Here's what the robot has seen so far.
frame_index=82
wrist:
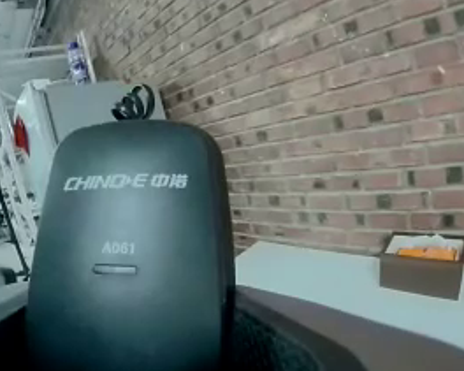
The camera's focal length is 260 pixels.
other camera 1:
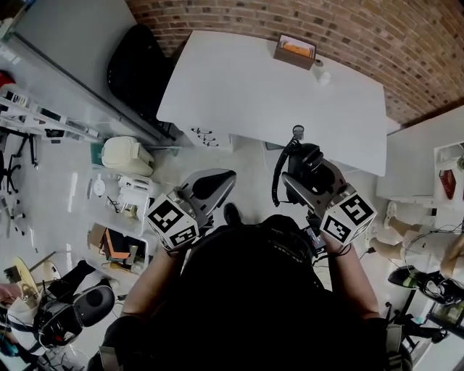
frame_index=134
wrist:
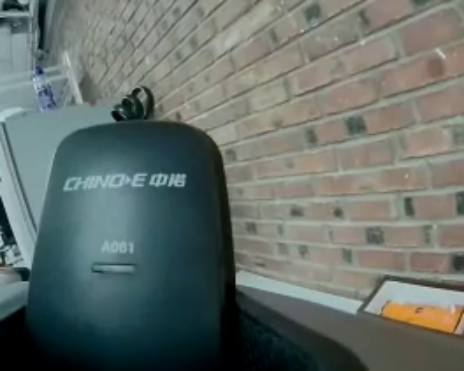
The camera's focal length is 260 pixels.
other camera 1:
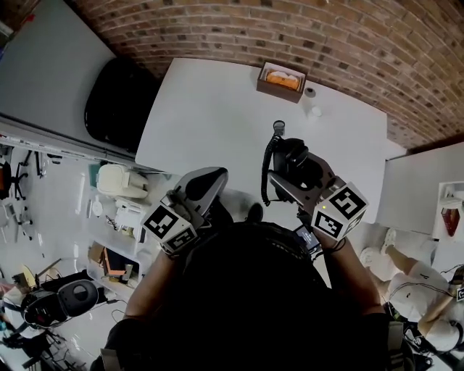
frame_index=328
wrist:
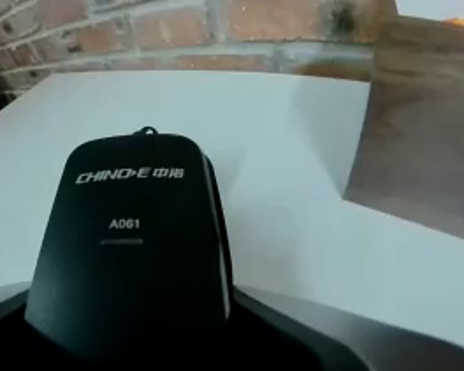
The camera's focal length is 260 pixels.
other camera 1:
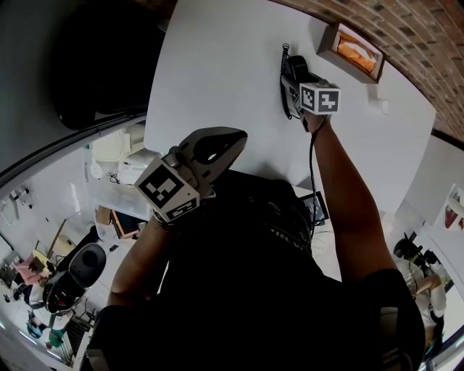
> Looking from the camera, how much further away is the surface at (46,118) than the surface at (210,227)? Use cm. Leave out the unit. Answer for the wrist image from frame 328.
17.6
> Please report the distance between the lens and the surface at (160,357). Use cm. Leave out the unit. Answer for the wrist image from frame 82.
7.7
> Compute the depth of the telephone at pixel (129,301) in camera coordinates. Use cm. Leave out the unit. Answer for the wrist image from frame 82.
7.8
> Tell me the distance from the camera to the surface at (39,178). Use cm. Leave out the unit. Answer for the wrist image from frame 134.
72.9
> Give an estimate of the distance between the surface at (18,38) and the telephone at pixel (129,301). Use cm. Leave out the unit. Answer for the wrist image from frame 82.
287.8
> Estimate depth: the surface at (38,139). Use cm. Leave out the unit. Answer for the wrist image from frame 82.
71.9
